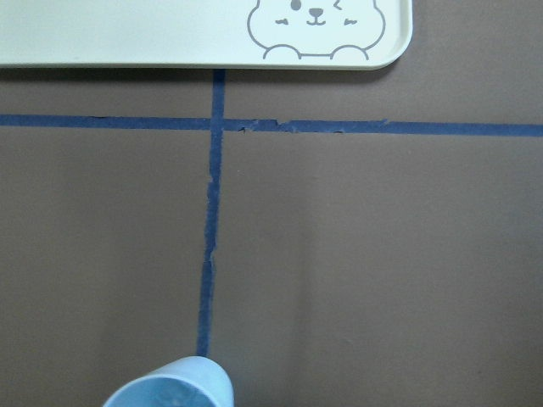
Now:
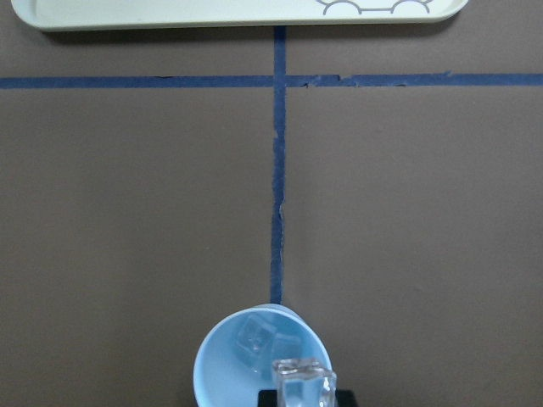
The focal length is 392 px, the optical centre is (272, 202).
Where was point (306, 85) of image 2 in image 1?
[244, 129]
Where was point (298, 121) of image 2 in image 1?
[233, 166]
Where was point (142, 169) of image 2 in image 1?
[72, 211]
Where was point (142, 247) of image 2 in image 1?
[66, 292]
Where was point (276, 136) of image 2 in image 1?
[210, 180]
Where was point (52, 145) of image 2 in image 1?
out of view
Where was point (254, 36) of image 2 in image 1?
[193, 79]
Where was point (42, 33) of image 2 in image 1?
out of view
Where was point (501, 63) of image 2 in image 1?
[439, 112]
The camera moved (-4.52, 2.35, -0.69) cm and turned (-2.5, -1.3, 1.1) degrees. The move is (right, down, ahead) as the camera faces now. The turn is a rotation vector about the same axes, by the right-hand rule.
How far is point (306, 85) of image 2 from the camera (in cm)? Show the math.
In image 1: (244, 129)
Lens distortion: small
With the camera's turn undone = (244, 129) rotated by (2.5, 1.3, -1.1) degrees = (251, 112)
Shift in x = 251 - 306 = -55 px
Pixels from centre = 251 - 272 = -21 px
Depth = (focal length × move right - pixels from centre × move ahead) / shift = (392 × (-4.52) - (-21) × (-0.69)) / (-55) = (-1771.84 - 14.49) / (-55) = -1786.33 / (-55) = 32.5 cm
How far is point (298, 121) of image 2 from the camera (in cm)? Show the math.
In image 1: (233, 166)
Lens distortion: small
With the camera's turn undone = (233, 166) rotated by (2.5, 1.3, -1.1) degrees = (241, 149)
Shift in x = 241 - 298 = -57 px
Pixels from centre = 241 - 272 = -31 px
Depth = (focal length × move right - pixels from centre × move ahead) / shift = (392 × (-4.52) - (-31) × (-0.69)) / (-57) = (-1771.84 - 21.39) / (-57) = -1793.23 / (-57) = 31.5 cm
